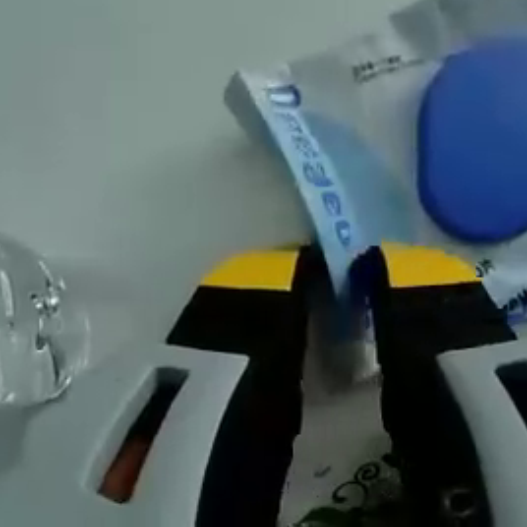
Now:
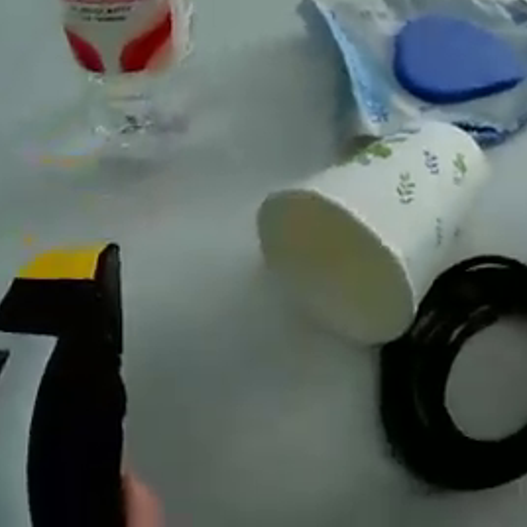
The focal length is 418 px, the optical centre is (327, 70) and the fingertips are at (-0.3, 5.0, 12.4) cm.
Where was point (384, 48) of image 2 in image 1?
[396, 135]
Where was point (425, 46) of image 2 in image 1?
[470, 113]
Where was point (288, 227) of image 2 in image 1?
out of view
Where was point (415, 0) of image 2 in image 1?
[452, 12]
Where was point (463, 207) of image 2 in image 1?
out of view
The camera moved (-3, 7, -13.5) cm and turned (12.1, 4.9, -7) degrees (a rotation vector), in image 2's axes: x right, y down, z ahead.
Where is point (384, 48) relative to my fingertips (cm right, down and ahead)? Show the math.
Match in image 1: (396, 135)
Lens distortion: small
With the camera's turn undone = (396, 135) rotated by (-12.1, -4.9, 7) degrees = (348, 235)
Parallax in y = 235 - 48 = 187 px
Pixels from centre = 235 - 70 = 165 px
Depth = (focal length * move down - pixels from centre * move ahead) / parallax = (418 * 7 - 165 * (-13.5)) / 187 = (2926 - (-2227.5)) / 187 = 5153.5 / 187 = 27.6 cm
Right of the camera = (x - centre x) * depth / focal length = (384 - 327) * 27.6 / 418 = 3.8 cm
Down from the camera = (y - centre y) * depth / focal length = (48 - 70) * 27.6 / 418 = -1.5 cm
Offset = (right, down, depth) - fingertips = (3.8, -1.5, 27.6) - (-0.3, 5.0, 12.4) = (4.1, -6.5, 15.2) cm
Would closing now pinch that exact spot? no
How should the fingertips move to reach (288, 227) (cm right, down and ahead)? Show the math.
Match in image 1: out of view, so can't triangulate
Estimated depth ~ 13.6 cm
Right of the camera ~ -1.4 cm
Down from the camera ~ 5.4 cm
Offset = (right, down, depth) - fingertips = (-1.4, 5.4, 13.6) - (-0.3, 5.0, 12.4) = (-1.1, 0.4, 1.2) cm
Would closing now pinch that exact spot? maybe
